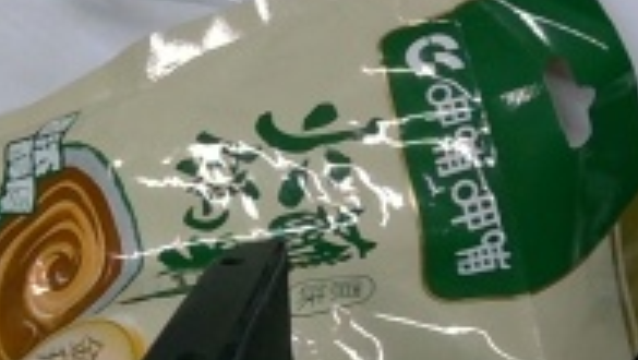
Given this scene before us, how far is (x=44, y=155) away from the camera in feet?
0.621

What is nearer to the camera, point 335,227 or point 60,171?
point 335,227

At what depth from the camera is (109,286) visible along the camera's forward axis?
158 mm

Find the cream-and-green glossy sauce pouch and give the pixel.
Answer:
[299,240]

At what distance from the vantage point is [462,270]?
0.362 feet

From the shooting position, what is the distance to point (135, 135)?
6.99 inches

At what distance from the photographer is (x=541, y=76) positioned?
0.131 m

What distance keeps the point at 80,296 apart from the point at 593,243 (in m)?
0.111

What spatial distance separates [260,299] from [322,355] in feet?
0.102

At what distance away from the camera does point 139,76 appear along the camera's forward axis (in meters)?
0.193

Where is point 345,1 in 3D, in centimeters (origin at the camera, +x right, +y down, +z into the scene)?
(0.7, -4.3, 17.6)

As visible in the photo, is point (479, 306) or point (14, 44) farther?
point (14, 44)

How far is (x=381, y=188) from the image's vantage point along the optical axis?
13.3 centimetres

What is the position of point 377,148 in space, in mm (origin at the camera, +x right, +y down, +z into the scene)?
(12, -6, 142)

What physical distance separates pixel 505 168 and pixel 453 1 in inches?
2.22

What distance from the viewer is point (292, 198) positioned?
0.145 meters

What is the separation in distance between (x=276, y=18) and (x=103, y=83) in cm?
5.1

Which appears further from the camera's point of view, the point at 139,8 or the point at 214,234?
the point at 139,8
